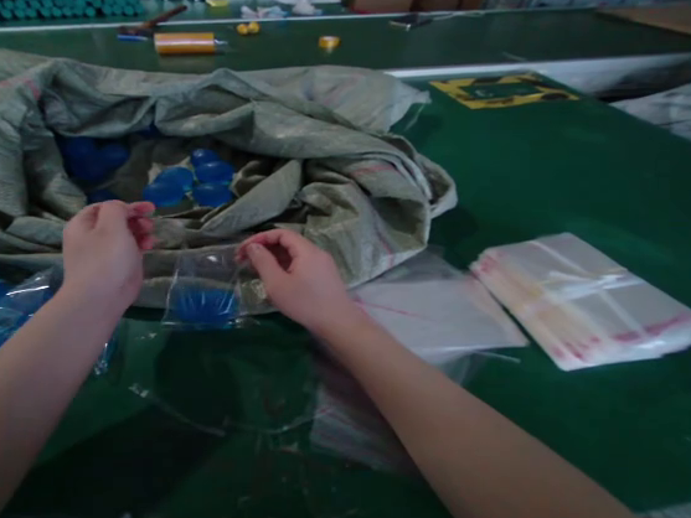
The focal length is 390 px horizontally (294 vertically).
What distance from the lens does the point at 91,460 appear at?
0.26m

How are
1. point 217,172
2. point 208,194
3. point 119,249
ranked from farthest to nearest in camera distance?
point 217,172
point 208,194
point 119,249

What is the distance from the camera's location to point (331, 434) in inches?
12.80

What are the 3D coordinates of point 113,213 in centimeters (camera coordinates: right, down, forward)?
(-17.8, -4.8, 26.5)

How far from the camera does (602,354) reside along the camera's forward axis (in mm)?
407

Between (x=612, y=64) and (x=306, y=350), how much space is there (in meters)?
1.34

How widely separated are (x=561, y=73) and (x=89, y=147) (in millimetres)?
1183

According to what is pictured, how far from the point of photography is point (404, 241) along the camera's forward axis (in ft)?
1.57

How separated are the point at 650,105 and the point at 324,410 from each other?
124.0 cm

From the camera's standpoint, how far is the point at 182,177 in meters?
0.52

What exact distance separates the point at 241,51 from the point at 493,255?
110.2 centimetres

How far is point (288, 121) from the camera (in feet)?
1.66

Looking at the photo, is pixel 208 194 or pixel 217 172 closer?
pixel 208 194

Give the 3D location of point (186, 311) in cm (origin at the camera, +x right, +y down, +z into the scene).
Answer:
(-15.4, 6.9, 35.7)

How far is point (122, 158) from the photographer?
1.785 feet

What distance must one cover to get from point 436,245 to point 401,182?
0.412ft

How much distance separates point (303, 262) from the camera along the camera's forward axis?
1.052 feet

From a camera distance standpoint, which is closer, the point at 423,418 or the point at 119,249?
the point at 119,249

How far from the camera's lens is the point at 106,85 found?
522mm

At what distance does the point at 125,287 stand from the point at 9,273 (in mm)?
231

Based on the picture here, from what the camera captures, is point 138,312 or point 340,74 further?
point 340,74

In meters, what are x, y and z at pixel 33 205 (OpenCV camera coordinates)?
(-0.372, -0.087, 0.388)

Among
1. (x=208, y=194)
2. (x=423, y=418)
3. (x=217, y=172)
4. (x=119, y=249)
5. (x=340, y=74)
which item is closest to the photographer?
(x=119, y=249)
